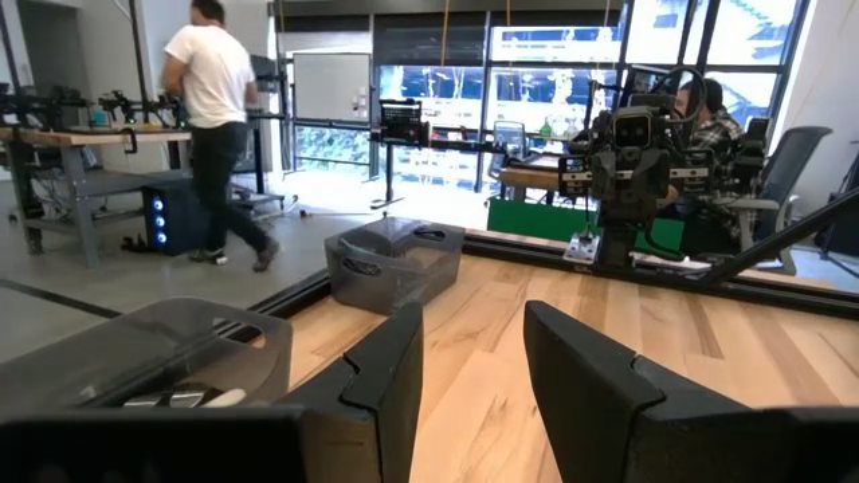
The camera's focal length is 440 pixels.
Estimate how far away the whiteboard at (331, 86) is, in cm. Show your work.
Physical span ≈ 72.3 cm
Endpoints: (331, 120), (332, 55)
Span in pixels = √((332 - 331)² + (120 - 55)²) = 65 px
Depth = focal length · physical span / span in pixels = 440 · 72.3 / 65 = 489.4 cm
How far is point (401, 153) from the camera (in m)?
4.719
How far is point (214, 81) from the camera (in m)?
2.407
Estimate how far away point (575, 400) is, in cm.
7.6
